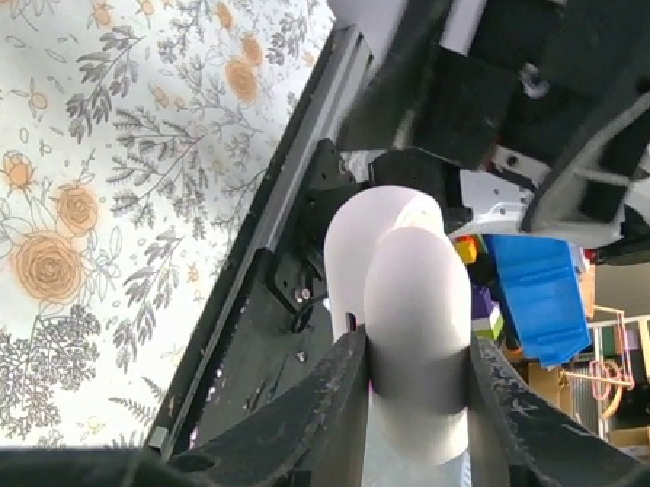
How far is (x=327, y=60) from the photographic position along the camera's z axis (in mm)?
719

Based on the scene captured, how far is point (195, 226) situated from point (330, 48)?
1.133 ft

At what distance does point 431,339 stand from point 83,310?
12.04 inches

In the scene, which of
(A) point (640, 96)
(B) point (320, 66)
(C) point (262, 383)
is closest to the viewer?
(A) point (640, 96)

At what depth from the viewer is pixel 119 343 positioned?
15.83 inches

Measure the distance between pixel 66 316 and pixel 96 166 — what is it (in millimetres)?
98

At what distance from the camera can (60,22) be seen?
417mm

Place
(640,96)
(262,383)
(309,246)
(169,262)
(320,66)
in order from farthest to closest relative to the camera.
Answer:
(320,66)
(309,246)
(262,383)
(169,262)
(640,96)

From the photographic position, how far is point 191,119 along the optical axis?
19.75 inches

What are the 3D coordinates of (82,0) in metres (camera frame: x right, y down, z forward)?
(-0.153, -0.156, 0.436)

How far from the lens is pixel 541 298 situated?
3.113 ft

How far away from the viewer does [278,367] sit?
20.57 inches

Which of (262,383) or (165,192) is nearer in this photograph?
(165,192)

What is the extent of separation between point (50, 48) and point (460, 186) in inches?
12.14

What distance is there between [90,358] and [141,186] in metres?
0.121

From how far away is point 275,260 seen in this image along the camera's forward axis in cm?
54.4

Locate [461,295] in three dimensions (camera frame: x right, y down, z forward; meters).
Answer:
(0.029, 0.011, 0.127)

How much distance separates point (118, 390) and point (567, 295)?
0.732 metres

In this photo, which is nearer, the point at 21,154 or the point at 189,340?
the point at 21,154

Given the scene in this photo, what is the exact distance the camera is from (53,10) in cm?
41.4

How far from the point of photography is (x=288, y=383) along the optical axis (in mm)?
528

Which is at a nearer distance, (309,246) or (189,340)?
(189,340)

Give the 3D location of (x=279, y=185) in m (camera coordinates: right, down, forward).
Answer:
(-0.038, -0.052, 0.586)
